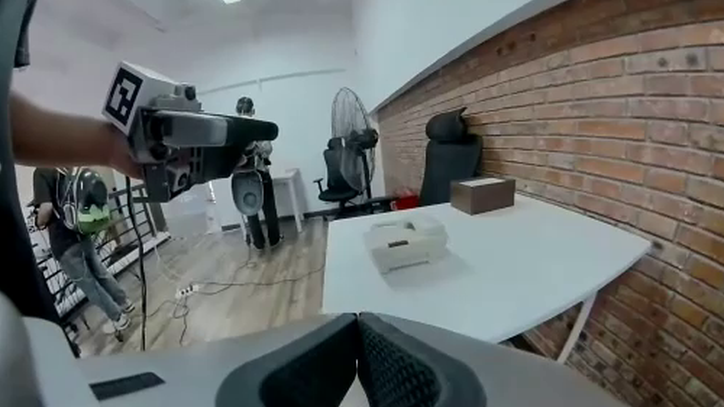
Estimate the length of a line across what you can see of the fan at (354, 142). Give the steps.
Physical span ≈ 29.5 cm
Edges: (342, 146), (378, 137)
Span in pixels = √((378 - 342)² + (146 - 137)²) = 37 px
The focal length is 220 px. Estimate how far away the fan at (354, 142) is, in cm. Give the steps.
Depth = focal length × physical span / span in pixels = 220 × 29.5 / 37 = 175.4 cm
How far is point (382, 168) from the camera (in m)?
3.284
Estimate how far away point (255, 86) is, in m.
2.893
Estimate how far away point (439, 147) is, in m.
1.297
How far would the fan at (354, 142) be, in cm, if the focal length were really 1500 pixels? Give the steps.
Depth = focal length × physical span / span in pixels = 1500 × 29.5 / 37 = 1195.9 cm
